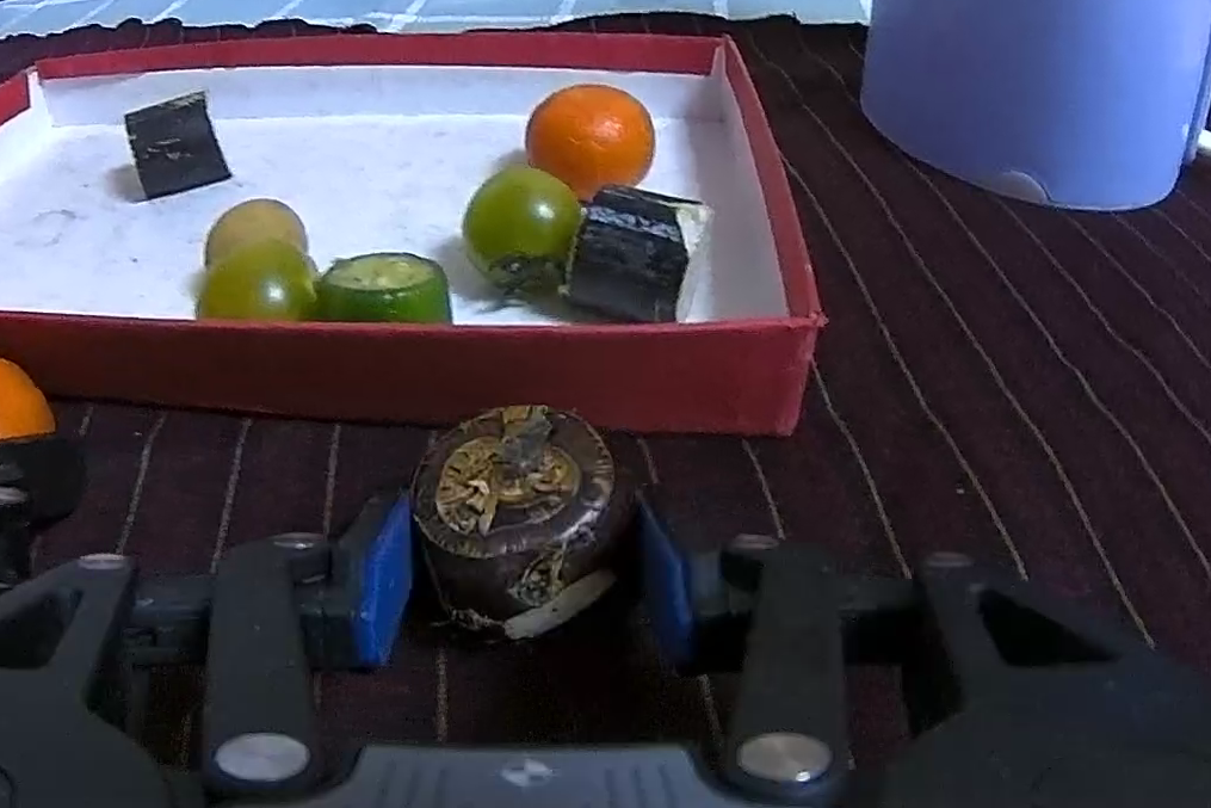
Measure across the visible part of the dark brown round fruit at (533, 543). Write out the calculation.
Physical size ≈ 3.6 cm
Endpoints: (489, 411), (561, 623)
Size in the image = √((561 - 489)² + (623 - 411)²) = 224 px
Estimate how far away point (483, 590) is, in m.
0.128
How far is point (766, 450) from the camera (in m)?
0.195
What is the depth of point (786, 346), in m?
0.181
